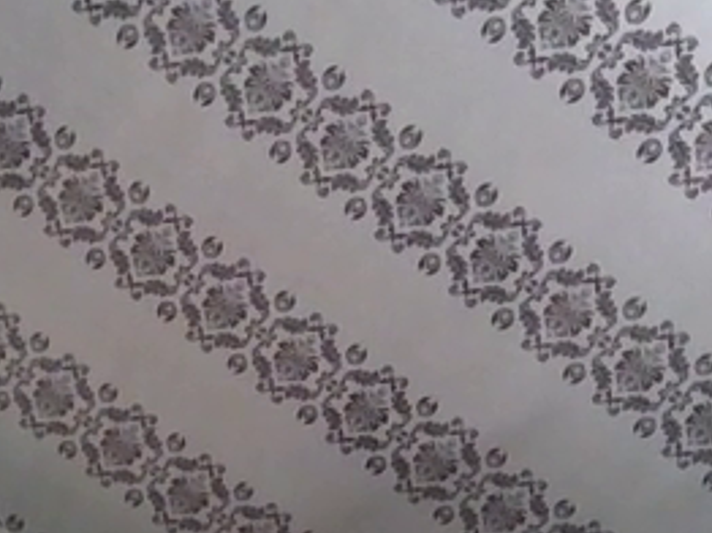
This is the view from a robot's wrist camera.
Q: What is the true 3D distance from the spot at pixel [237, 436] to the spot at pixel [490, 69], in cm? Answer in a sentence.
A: The 3D distance between the spot at pixel [237, 436] and the spot at pixel [490, 69] comes to 29.3 cm.
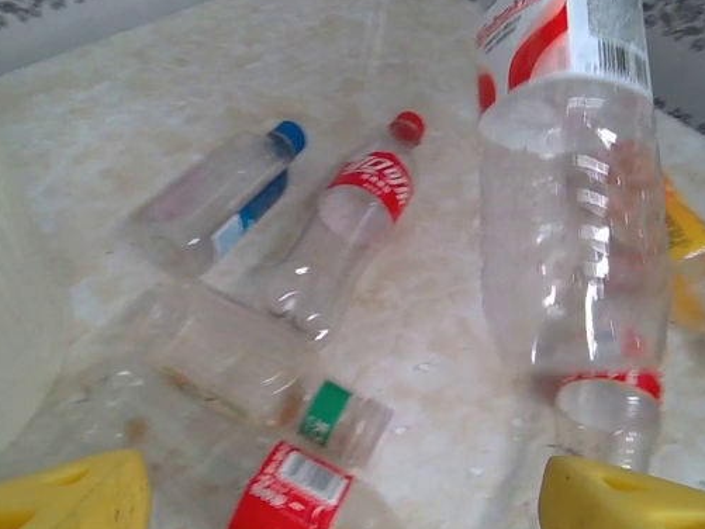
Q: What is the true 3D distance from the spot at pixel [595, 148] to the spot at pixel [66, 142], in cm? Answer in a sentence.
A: The 3D distance between the spot at pixel [595, 148] and the spot at pixel [66, 142] comes to 44.9 cm.
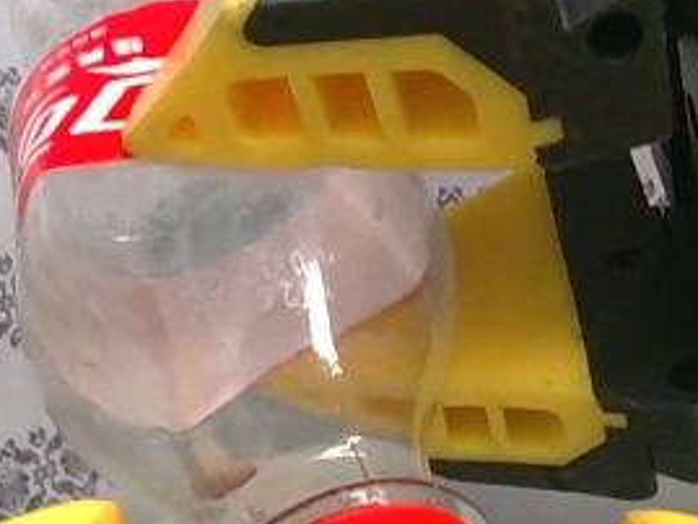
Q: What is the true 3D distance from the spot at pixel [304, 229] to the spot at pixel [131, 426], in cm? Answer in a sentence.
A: The 3D distance between the spot at pixel [304, 229] and the spot at pixel [131, 426] comes to 3.1 cm.
